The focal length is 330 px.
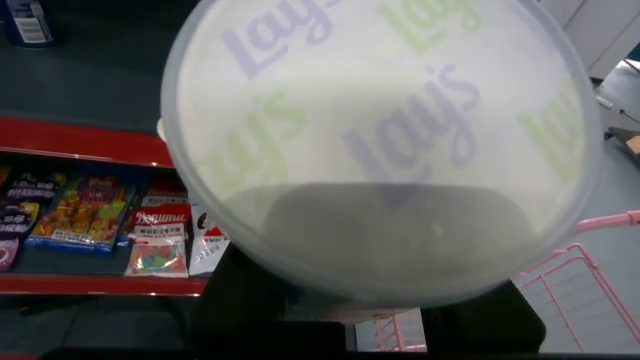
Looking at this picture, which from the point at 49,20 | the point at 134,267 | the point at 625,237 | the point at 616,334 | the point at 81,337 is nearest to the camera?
the point at 49,20

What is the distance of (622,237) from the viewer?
1968mm

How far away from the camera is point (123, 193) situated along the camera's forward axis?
0.797 m

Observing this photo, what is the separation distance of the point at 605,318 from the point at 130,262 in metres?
1.917

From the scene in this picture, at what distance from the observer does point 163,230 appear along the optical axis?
2.462 ft

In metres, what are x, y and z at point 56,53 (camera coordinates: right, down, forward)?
(-0.398, -0.199, 0.500)

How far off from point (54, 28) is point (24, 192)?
1.509ft

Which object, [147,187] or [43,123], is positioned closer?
[43,123]

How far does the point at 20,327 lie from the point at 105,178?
55.0cm

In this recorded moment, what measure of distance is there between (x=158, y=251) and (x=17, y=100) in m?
0.411

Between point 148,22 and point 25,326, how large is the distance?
0.945m

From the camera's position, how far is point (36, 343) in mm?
937

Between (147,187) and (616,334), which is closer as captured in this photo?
(147,187)

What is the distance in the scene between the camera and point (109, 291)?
0.698 metres

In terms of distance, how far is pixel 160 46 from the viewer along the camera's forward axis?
22.65 inches

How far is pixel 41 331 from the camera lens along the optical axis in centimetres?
95.5

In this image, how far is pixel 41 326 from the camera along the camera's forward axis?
960 mm

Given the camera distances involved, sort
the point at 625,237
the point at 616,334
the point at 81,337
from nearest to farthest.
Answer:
1. the point at 81,337
2. the point at 616,334
3. the point at 625,237

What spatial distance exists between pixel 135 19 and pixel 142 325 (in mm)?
867

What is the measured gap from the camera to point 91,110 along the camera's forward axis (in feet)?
1.416

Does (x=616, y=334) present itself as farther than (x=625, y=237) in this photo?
No

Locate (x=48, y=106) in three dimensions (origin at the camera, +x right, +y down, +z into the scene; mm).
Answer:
(-344, -99, 419)

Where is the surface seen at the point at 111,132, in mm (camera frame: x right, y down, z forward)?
(-261, -65, 415)
